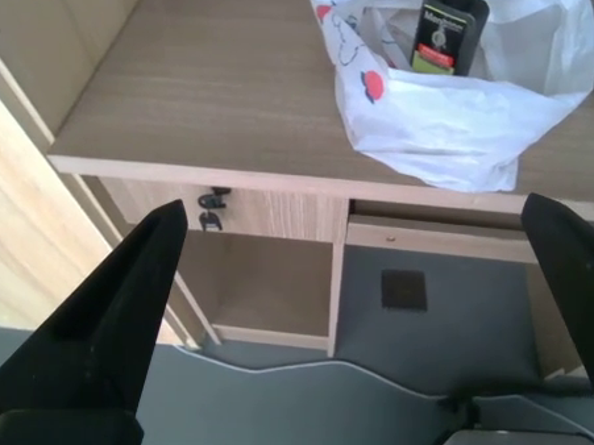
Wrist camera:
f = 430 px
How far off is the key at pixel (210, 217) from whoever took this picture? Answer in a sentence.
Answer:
Along the camera's viewing axis, the key at pixel (210, 217) is 50.2 centimeters out.
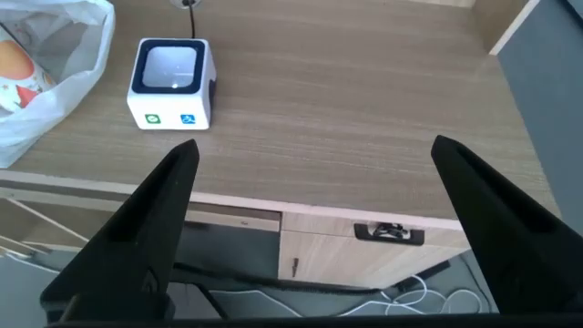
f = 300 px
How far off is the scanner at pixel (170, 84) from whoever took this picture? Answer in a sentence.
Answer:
Along the camera's viewing axis, the scanner at pixel (170, 84) is 38.1 centimeters out.
